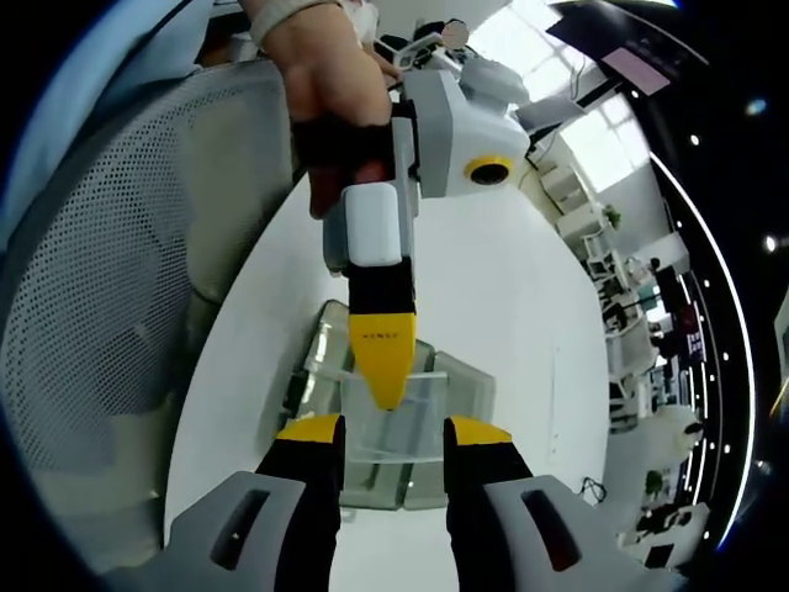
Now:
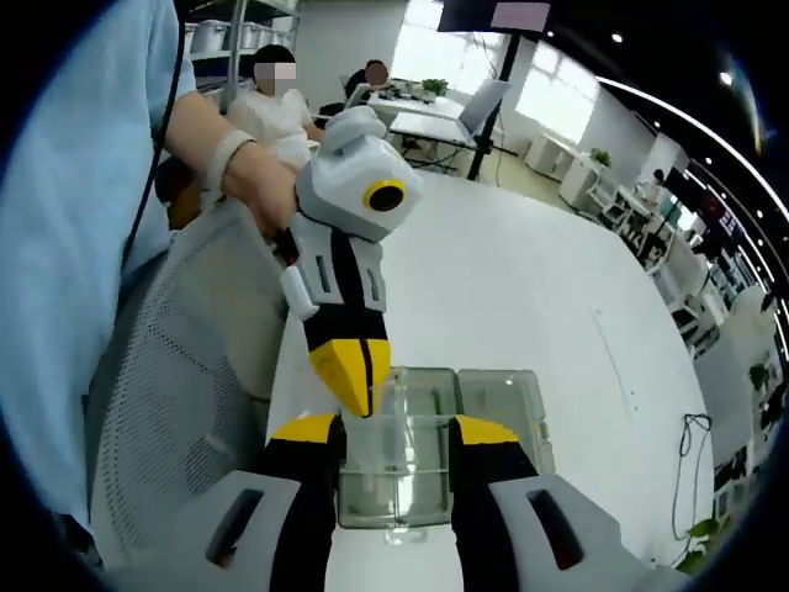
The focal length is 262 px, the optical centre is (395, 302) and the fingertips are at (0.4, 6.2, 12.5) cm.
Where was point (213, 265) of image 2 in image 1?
[220, 127]
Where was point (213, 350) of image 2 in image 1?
[176, 226]
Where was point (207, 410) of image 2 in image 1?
[144, 292]
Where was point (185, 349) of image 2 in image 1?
[145, 213]
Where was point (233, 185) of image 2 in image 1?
[283, 39]
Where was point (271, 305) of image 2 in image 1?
[261, 200]
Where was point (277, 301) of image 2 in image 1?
[268, 199]
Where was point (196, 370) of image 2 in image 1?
[146, 241]
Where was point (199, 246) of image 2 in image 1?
[213, 95]
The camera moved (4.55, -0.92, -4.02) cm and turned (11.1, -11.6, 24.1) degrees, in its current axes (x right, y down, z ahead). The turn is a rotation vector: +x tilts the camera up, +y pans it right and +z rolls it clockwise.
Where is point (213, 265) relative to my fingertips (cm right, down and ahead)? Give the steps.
Same point in image 1: (220, 127)
Lens distortion: too large to triangulate
Estimated depth ≈ 22.4 cm
Right of the camera ≈ -19.0 cm
Down from the camera ≈ -3.8 cm
From the fingertips = (right, down, depth) − fingertips = (-19.0, -3.8, 22.4) − (0.4, 6.2, 12.5) = (-19.4, -10.0, 9.9) cm
Between the fingers? no
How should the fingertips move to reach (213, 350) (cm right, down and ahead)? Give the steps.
Same point in image 1: (176, 226)
Lens distortion: too large to triangulate
Estimated depth ≈ 22.3 cm
Right of the camera ≈ -19.1 cm
Down from the camera ≈ 5.1 cm
From the fingertips = (right, down, depth) − fingertips = (-19.1, 5.1, 22.3) − (0.4, 6.2, 12.5) = (-19.5, -1.1, 9.8) cm
Between the fingers? no
